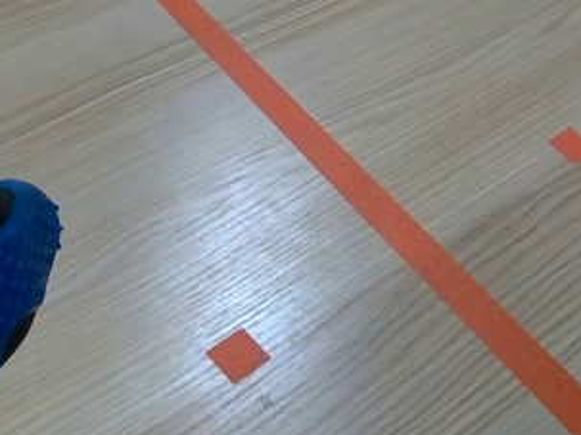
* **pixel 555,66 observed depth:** 41.6 cm
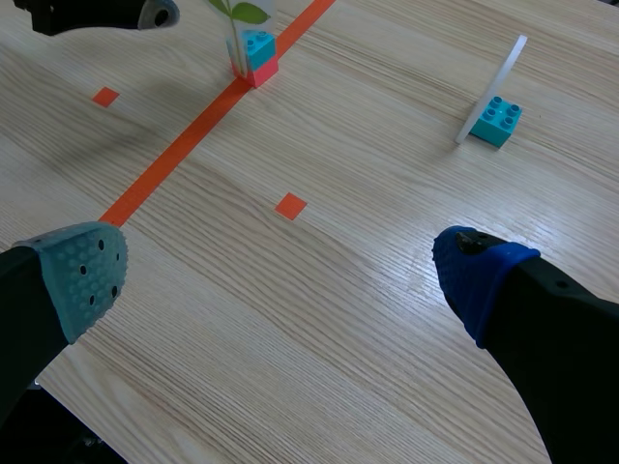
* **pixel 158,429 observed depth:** 24.8 cm
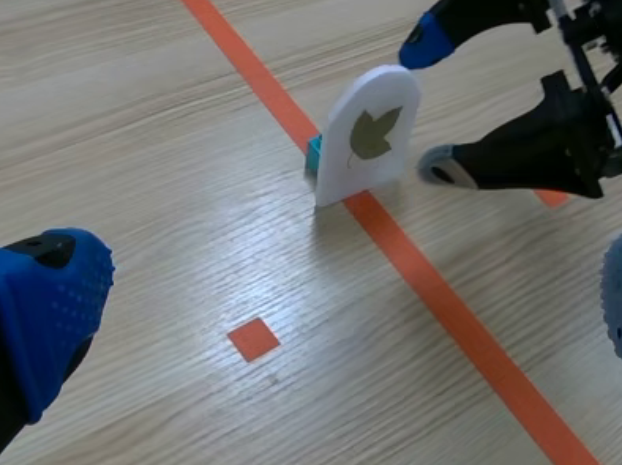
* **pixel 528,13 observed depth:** 32.3 cm
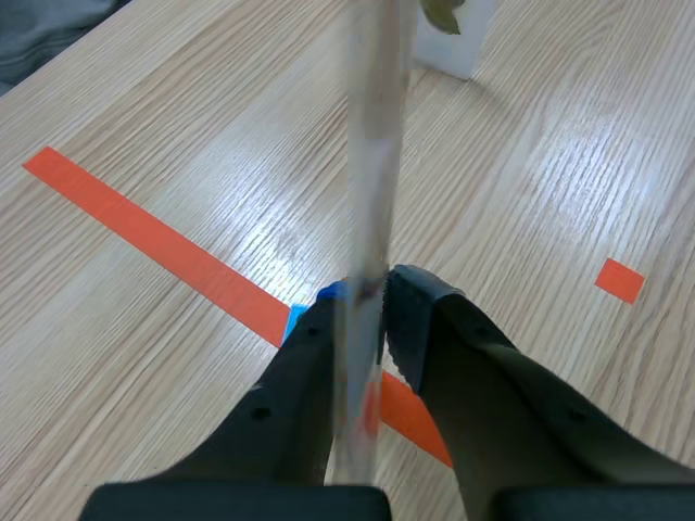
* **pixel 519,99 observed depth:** 26.2 cm
